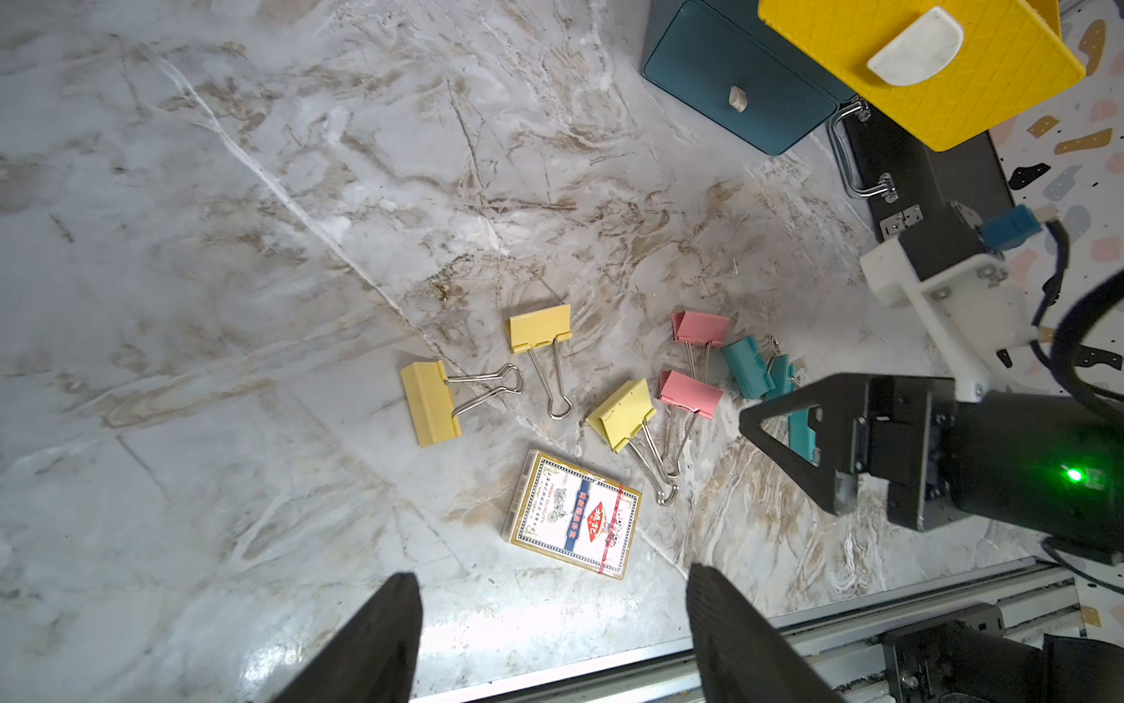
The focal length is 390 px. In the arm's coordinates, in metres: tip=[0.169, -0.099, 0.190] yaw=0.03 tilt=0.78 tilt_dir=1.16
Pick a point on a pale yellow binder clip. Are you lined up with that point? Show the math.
Pale yellow binder clip: pixel (540, 328)
Going straight down, the gripper lands at: (447, 506)
Gap right in the image ≈ 0.061 m
Gap up in the image ≈ 0.117 m
Image right, in the arm's axes = (cos(yaw), sin(yaw)) = (cos(0.03), sin(0.03)) = (1.000, 0.030)
Image up, in the arm's axes = (-sin(yaw), cos(yaw)) = (-0.030, 1.000)
Move = gap right × image right + gap up × image up = 0.061 × (1.000, 0.030) + 0.117 × (-0.030, 1.000) = (0.057, 0.119) m
Goal = tip + move = (0.169, -0.099) + (0.057, 0.119) = (0.226, 0.020) m
Length of the move = √(0.057² + 0.119²) = 0.132 m
Lined up (within 0.02 m)? 0.132 ≥ 0.02, so no
